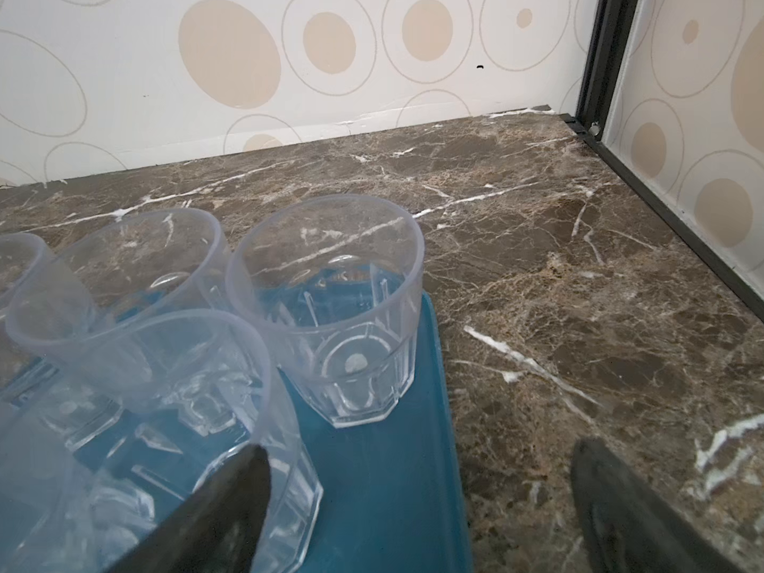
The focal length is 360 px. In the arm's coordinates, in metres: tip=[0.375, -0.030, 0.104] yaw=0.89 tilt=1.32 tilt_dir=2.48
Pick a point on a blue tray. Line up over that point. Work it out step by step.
Blue tray: pixel (391, 526)
Where the gripper would land: (440, 551)
Error right in the image ≈ -0.021 m
Error up in the image ≈ 0.009 m
Image right, in the arm's axes = (cos(yaw), sin(yaw)) = (cos(0.89), sin(0.89)) = (0.629, 0.777)
Image up, in the arm's axes = (-sin(yaw), cos(yaw)) = (-0.777, 0.629)
Move = error right × image right + error up × image up = -0.021 × (0.629, 0.777) + 0.009 × (-0.777, 0.629) = (-0.020, -0.011) m
Target = tip + move = (0.375, -0.030) + (-0.020, -0.011) = (0.355, -0.041) m
Length of the move = √((-0.020)² + (-0.011)²) = 0.023 m
Lined up to begin with (within 0.02 m)? 0.023 ≥ 0.02, so no
